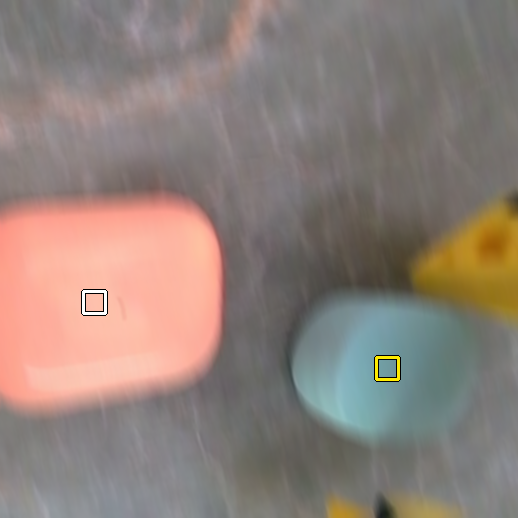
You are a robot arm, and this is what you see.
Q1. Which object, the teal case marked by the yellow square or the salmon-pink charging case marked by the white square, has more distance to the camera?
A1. teal case

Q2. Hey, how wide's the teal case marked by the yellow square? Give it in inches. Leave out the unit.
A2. 1.6

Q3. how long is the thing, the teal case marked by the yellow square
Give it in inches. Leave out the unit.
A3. 2.3

